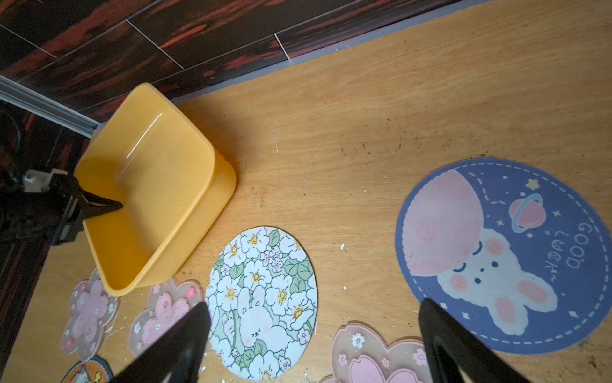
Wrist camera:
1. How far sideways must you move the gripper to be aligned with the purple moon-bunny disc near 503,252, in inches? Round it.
right by 8 in
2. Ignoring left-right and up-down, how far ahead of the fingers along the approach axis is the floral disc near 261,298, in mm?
138 mm
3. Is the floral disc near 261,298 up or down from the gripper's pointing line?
down
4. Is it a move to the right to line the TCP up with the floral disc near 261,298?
no
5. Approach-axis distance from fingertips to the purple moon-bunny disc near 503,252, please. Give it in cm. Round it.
10 cm
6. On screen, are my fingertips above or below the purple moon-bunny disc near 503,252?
below
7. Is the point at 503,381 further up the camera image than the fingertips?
no
